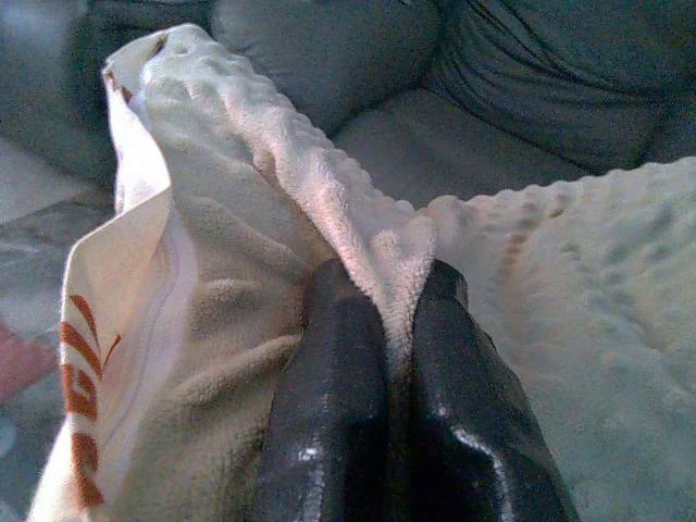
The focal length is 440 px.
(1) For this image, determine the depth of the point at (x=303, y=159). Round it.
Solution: 12 centimeters
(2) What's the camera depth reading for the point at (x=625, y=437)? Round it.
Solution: 8 centimeters
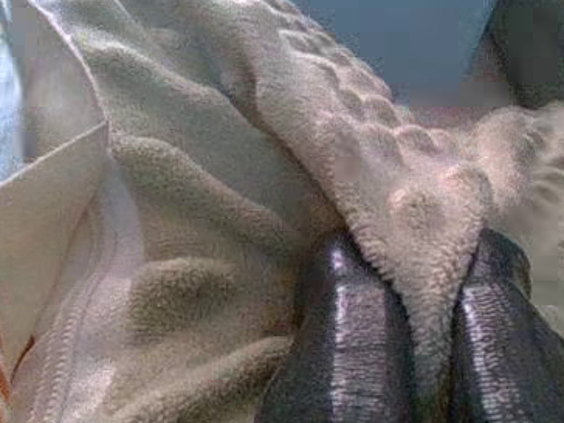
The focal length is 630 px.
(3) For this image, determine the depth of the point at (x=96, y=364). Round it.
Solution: 8 centimeters
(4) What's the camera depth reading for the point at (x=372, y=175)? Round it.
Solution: 10 centimeters
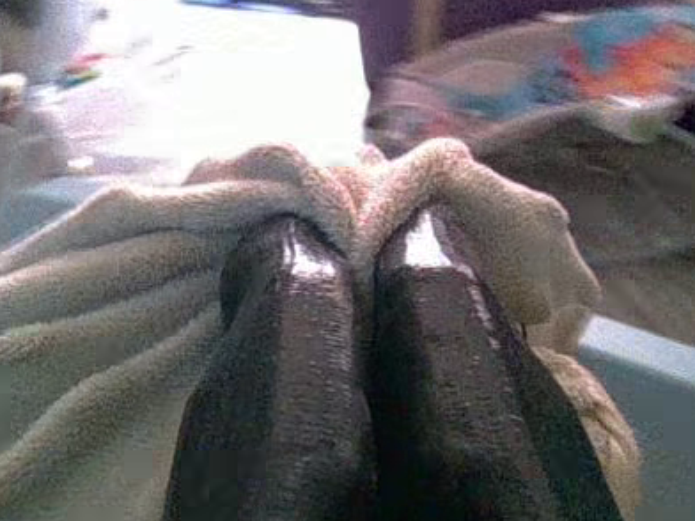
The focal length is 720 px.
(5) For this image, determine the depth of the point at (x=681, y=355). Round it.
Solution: 26 centimeters
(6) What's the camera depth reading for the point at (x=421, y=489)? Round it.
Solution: 6 centimeters
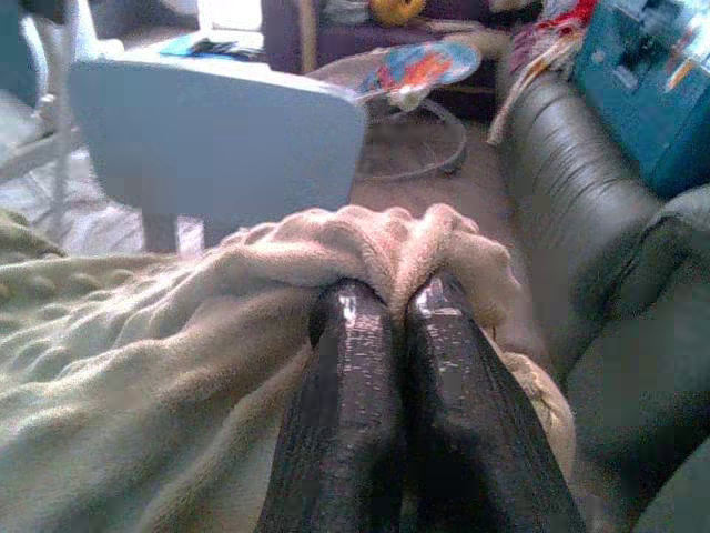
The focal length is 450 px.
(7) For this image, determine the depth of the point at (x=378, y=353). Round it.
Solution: 7 centimeters
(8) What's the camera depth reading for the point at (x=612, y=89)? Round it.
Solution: 89 centimeters
